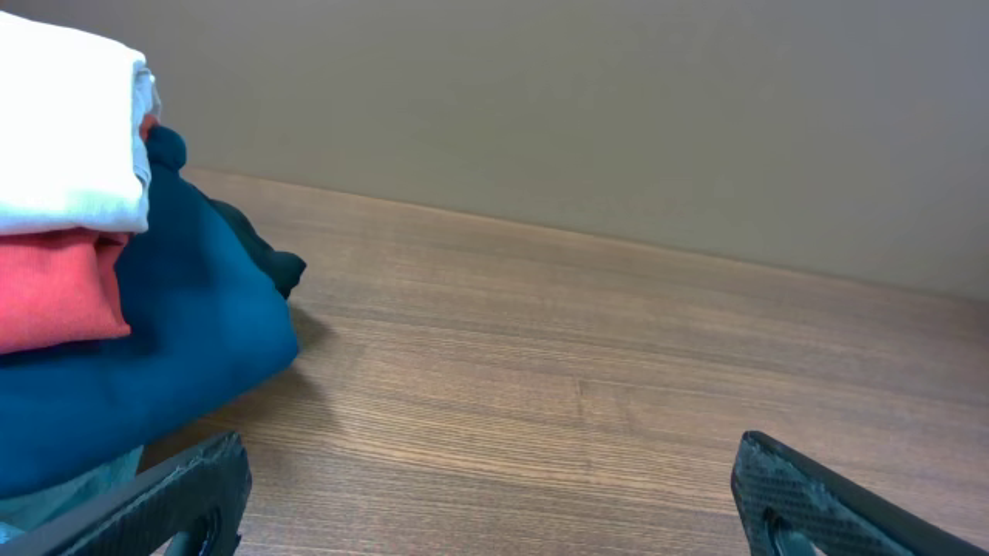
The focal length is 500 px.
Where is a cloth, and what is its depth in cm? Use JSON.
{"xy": [59, 295], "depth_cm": 19.5}
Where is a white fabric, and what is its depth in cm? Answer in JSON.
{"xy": [78, 82], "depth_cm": 23.1}
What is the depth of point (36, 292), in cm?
19.1
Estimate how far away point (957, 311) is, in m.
0.61
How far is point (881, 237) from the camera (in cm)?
60.7
